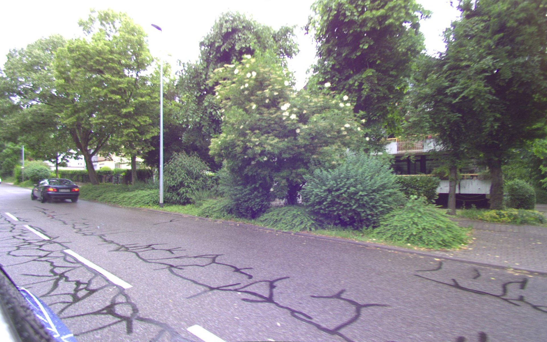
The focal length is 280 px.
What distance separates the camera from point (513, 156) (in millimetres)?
10844

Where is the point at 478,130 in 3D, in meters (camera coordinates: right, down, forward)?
(7.07, -1.31, 9.60)

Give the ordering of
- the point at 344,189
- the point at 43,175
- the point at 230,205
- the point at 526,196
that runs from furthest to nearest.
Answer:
the point at 43,175, the point at 526,196, the point at 230,205, the point at 344,189

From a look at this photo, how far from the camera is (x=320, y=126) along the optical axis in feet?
26.4

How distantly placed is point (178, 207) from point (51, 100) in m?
16.3

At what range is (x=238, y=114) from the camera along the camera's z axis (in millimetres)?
8326

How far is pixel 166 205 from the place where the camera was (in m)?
14.9

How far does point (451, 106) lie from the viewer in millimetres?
9387

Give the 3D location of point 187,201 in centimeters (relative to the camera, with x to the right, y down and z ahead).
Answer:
(-416, 153, 1443)

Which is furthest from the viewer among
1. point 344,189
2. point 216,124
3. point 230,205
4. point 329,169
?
point 216,124

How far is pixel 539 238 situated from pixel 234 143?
8.29 m

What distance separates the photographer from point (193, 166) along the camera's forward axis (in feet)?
48.9

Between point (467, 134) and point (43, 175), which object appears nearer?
point (467, 134)

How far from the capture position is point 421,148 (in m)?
19.7

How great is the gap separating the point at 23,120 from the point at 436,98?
953 inches

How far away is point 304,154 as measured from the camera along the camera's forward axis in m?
8.78

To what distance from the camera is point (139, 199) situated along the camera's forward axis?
14876 millimetres

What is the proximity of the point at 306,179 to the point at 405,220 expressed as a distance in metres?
2.71

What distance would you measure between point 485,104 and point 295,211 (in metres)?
6.58

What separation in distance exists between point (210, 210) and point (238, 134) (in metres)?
3.41

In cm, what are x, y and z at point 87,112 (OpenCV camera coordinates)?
(-1042, -320, 1624)

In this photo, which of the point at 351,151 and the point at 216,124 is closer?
the point at 351,151

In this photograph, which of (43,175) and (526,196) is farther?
(43,175)
